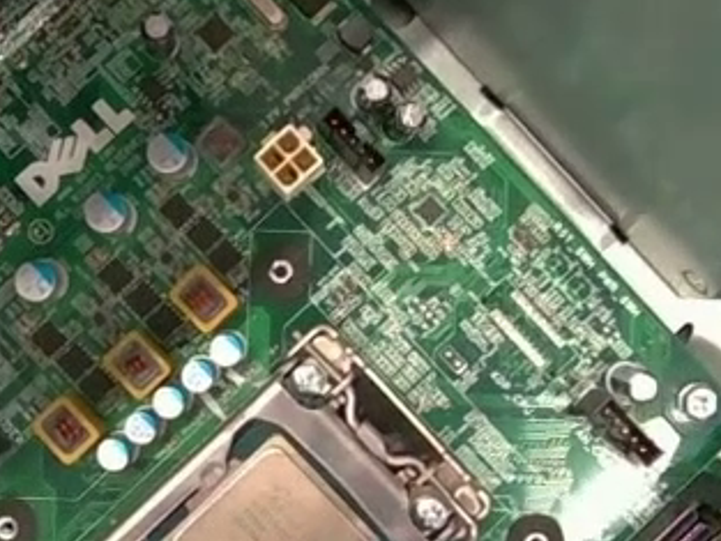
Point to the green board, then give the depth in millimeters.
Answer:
(468, 254), 187 millimeters

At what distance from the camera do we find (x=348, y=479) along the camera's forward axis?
0.585ft

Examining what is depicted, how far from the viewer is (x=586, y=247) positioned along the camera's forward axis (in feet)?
0.618

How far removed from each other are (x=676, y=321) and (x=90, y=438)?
12.4 centimetres

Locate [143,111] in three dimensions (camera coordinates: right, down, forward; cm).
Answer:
(-4.4, -3.2, 18.3)

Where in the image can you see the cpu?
(263, 532)

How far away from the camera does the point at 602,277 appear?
189mm

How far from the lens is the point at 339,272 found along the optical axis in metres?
0.185

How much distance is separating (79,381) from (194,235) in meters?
0.037

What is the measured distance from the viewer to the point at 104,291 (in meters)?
0.181

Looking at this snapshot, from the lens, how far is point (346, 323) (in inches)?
7.26

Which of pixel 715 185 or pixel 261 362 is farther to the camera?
pixel 261 362

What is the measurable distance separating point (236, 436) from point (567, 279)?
74mm

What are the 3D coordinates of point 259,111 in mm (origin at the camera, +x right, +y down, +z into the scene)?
(-21, -32, 185)

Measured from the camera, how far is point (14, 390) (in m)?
0.179

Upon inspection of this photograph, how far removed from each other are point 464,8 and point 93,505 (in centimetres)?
12.1

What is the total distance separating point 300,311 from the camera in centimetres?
18.4
